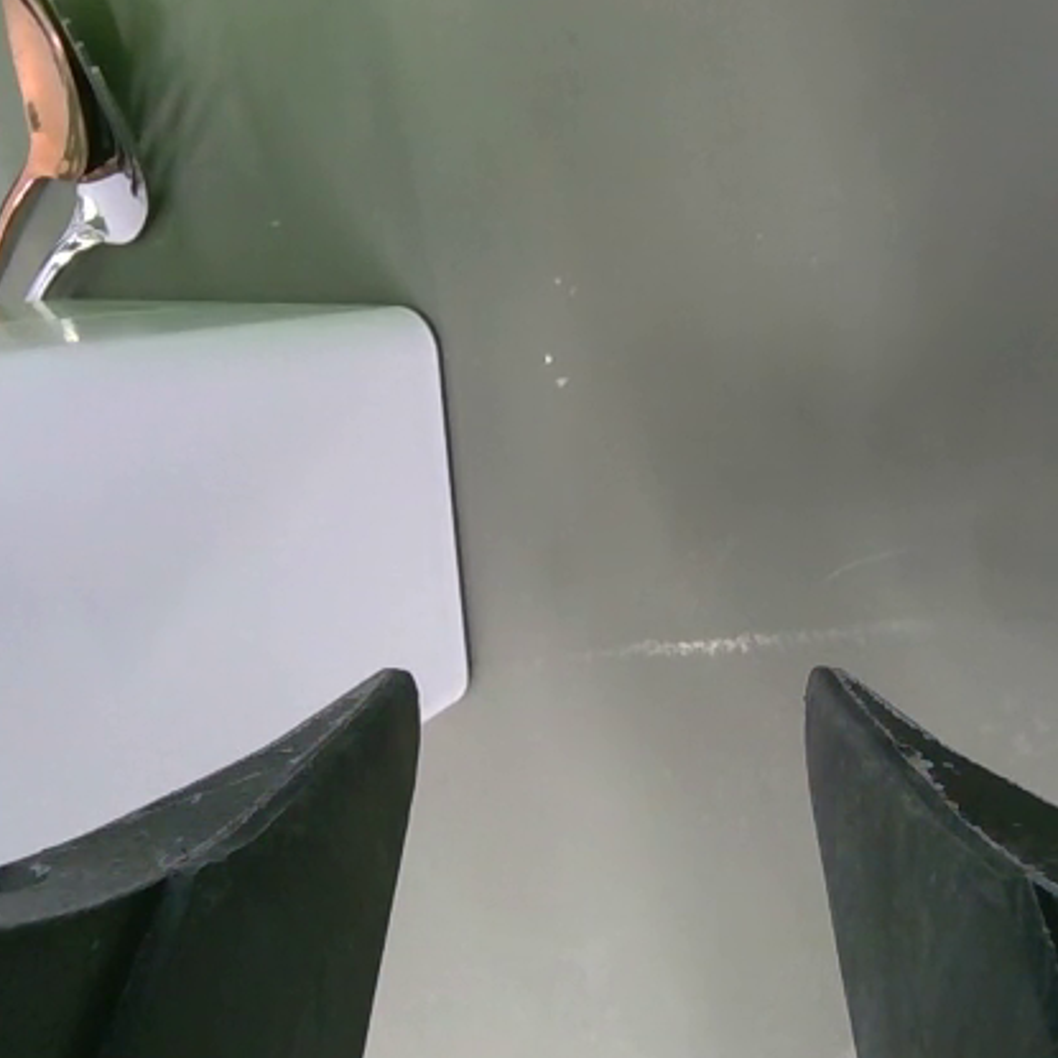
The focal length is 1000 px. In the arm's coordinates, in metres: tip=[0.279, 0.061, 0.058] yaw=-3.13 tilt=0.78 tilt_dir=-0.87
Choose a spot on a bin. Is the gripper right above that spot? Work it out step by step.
Bin: pixel (126, 572)
Going straight down, the gripper lands at: (750, 598)
Gap right in the image ≈ -0.068 m
Gap up in the image ≈ 0.015 m
Image right, in the arm's axes = (cos(yaw), sin(yaw)) = (cos(-3.13), sin(-3.13)) = (-1.000, -0.012)
Image up, in the arm's axes = (-sin(yaw), cos(yaw)) = (0.012, -1.000)
Move = gap right · image right + gap up · image up = -0.068 · (-1.000, -0.012) + 0.015 · (0.012, -1.000) = (0.068, -0.014) m
Goal = tip + move = (0.279, 0.061) + (0.068, -0.014) = (0.347, 0.047) m
Length of the move = √(0.068² + (-0.014)²) = 0.069 m
Lined up (within 0.02 m)? 0.069 ≥ 0.02, so no
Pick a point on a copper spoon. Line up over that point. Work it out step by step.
Copper spoon: pixel (44, 126)
Going straight down, the gripper lands at: (750, 598)
Gap right in the image ≈ -0.183 m
Gap up in the image ≈ 0.090 m
Image right, in the arm's axes = (cos(yaw), sin(yaw)) = (cos(-3.13), sin(-3.13)) = (-1.000, -0.012)
Image up, in the arm's axes = (-sin(yaw), cos(yaw)) = (0.012, -1.000)
Move = gap right · image right + gap up · image up = -0.183 · (-1.000, -0.012) + 0.090 · (0.012, -1.000) = (0.184, -0.088) m
Goal = tip + move = (0.279, 0.061) + (0.184, -0.088) = (0.463, -0.027) m
Length of the move = √(0.184² + (-0.088)²) = 0.204 m
Lined up already (within 0.02 m)? 0.204 ≥ 0.02, so no
